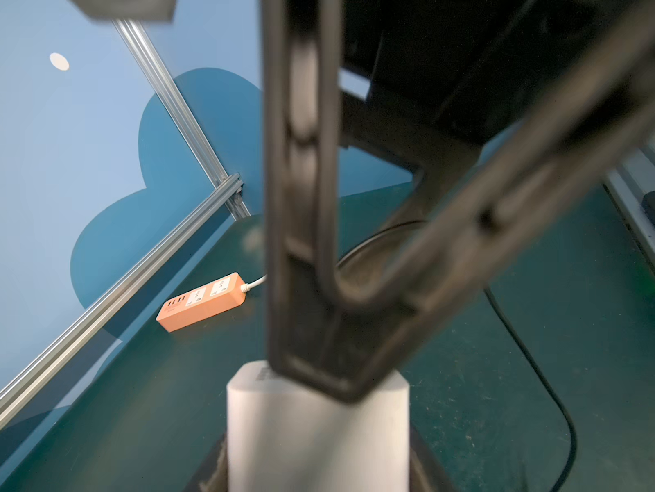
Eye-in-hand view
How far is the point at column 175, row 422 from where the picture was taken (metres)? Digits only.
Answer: 0.297
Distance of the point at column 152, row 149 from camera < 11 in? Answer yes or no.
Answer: No.
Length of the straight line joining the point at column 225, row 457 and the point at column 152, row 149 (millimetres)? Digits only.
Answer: 661
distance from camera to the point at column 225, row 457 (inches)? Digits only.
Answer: 2.7
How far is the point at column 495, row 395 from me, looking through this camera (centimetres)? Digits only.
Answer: 21.4
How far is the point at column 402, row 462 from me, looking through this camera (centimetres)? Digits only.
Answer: 6.5
